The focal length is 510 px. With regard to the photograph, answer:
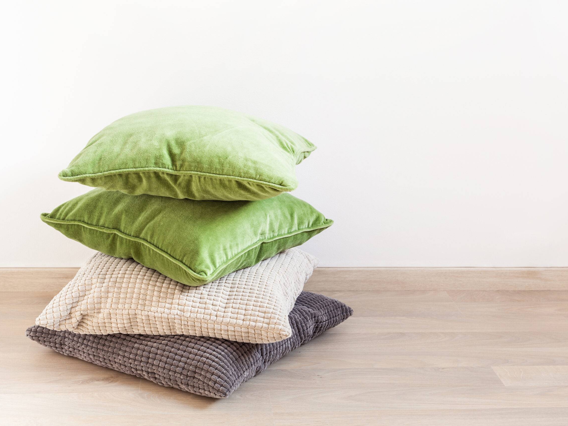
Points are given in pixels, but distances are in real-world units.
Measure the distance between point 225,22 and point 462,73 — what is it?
24.6 inches

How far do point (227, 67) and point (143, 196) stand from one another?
448 mm

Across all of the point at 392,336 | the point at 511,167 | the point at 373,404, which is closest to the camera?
the point at 373,404

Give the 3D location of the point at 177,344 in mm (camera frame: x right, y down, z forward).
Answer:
(-203, 250, 982)

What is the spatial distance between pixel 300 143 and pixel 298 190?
0.28m

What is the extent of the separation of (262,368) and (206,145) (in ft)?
1.47

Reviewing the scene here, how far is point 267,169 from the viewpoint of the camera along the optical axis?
2.94 ft

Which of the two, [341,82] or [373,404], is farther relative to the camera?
[341,82]

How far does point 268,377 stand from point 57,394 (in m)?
0.39

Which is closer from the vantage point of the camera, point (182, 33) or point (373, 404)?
point (373, 404)

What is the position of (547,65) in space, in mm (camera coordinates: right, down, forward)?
(699, -392, 1352)

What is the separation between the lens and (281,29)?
4.26 feet

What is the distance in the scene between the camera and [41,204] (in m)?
1.40

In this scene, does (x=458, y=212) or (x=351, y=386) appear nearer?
(x=351, y=386)

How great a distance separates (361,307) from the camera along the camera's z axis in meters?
1.35

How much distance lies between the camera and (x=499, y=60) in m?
1.34

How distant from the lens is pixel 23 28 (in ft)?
4.22

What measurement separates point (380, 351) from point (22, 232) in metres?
1.00

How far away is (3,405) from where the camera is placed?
916 millimetres

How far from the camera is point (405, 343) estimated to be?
1.16 meters

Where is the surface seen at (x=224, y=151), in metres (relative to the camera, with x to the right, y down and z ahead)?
(-0.11, -0.11, 0.91)

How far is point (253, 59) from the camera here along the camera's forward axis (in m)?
1.32

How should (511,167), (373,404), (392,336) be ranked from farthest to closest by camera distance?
(511,167), (392,336), (373,404)
